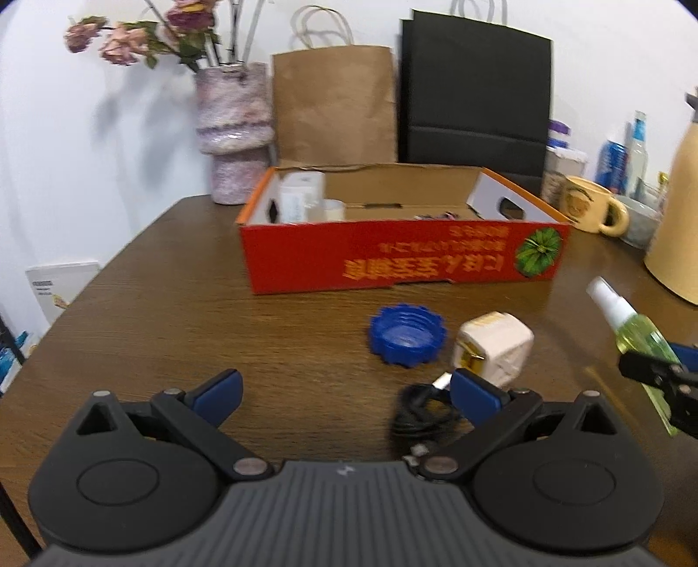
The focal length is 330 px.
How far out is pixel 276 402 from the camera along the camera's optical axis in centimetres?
19.7

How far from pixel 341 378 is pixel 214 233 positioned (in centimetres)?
30.7

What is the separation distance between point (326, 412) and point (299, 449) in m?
0.031

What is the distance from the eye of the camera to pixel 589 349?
22.3cm

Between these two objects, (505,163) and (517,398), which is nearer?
(517,398)

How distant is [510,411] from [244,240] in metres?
0.235

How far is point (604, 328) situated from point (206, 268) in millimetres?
424

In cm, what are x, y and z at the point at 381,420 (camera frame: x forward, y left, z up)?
(18.5, -2.0, -7.8)

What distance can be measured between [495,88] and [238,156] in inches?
16.89

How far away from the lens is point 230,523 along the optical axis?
0.041 meters

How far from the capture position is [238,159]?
18.77 inches

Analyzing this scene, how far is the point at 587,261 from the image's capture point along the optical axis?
13.95 inches

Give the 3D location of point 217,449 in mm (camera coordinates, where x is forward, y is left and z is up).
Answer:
(64, 30, -36)

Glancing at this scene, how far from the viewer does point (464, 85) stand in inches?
16.05

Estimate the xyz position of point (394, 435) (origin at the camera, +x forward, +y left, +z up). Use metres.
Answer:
(0.175, -0.027, -0.084)

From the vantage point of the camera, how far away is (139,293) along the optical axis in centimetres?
30.2

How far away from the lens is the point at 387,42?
456 mm

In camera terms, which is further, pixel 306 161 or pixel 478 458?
pixel 306 161

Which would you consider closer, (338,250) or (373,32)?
(338,250)

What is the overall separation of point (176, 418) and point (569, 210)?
0.600 meters

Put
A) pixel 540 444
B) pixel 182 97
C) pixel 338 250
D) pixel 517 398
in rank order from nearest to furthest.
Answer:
pixel 540 444 → pixel 517 398 → pixel 338 250 → pixel 182 97

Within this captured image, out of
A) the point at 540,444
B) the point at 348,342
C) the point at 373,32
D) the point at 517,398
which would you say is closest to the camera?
the point at 540,444

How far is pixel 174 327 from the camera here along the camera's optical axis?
0.844 feet
